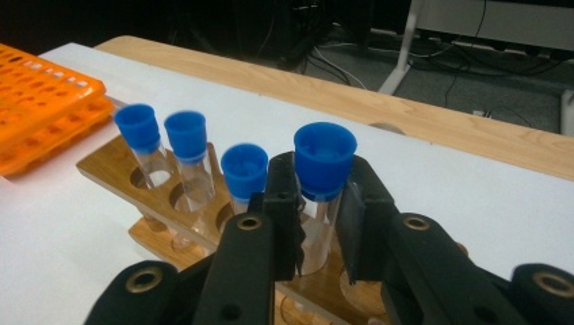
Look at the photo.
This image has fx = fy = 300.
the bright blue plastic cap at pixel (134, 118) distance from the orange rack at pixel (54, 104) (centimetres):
22.1
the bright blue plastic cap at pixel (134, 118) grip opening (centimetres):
1.5
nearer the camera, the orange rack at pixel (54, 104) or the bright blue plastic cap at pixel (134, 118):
bright blue plastic cap
